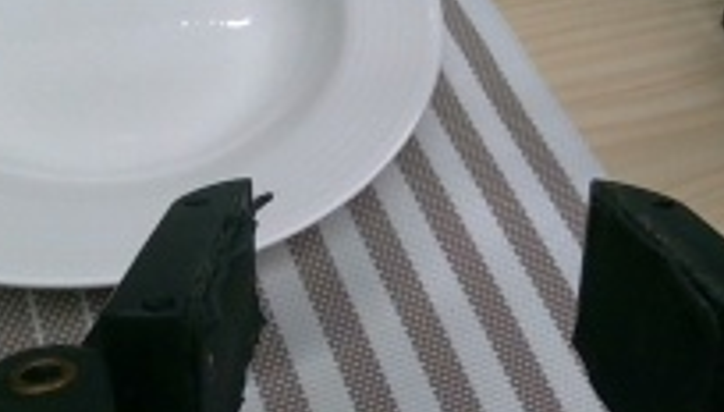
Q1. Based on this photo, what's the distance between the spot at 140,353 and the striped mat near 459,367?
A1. roughly 6.1 inches

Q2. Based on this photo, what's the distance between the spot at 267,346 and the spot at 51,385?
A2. roughly 5.6 inches

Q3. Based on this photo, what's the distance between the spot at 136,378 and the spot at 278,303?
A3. roughly 5.6 inches

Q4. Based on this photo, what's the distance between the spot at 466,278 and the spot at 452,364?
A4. roughly 1.1 inches

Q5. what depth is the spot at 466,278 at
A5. roughly 9.2 inches

